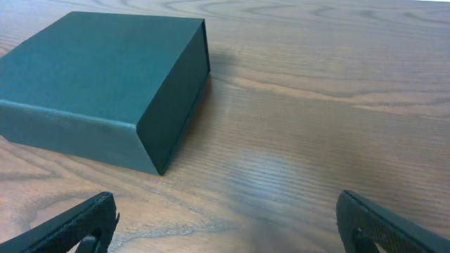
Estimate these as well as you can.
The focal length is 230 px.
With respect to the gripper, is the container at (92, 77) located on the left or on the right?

Left

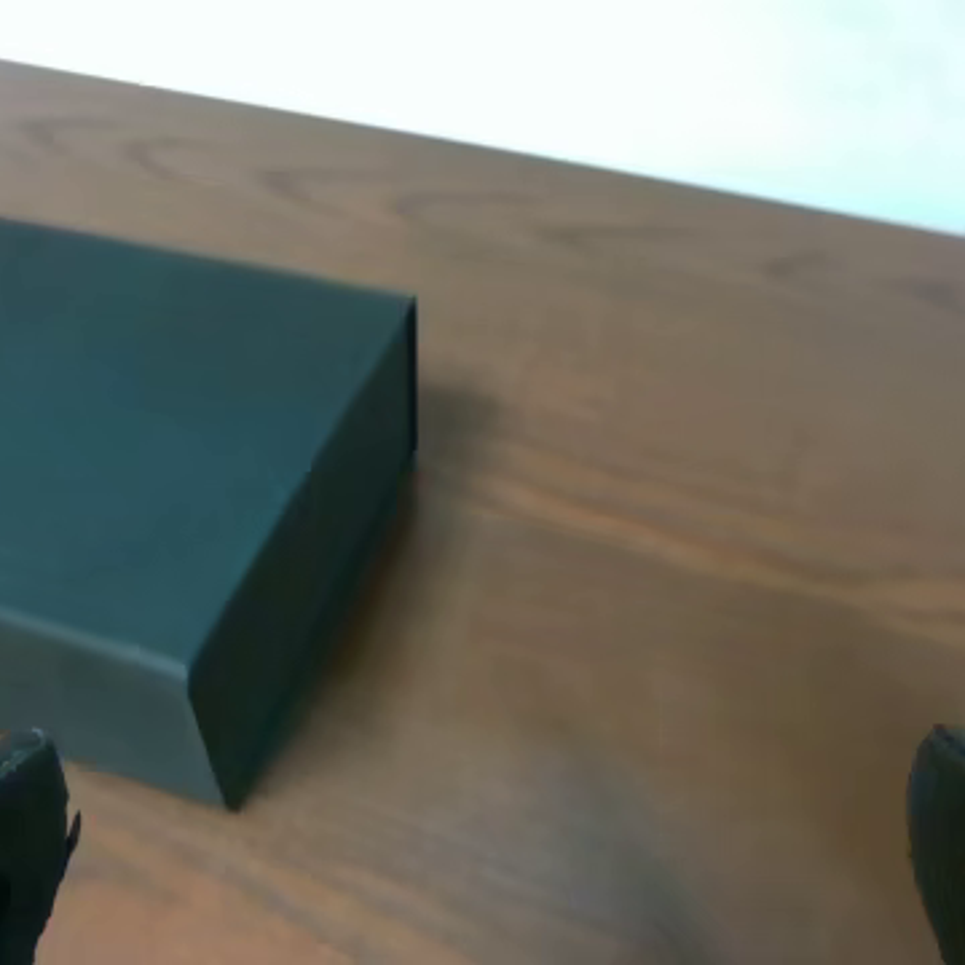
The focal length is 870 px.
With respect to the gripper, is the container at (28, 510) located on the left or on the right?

Left

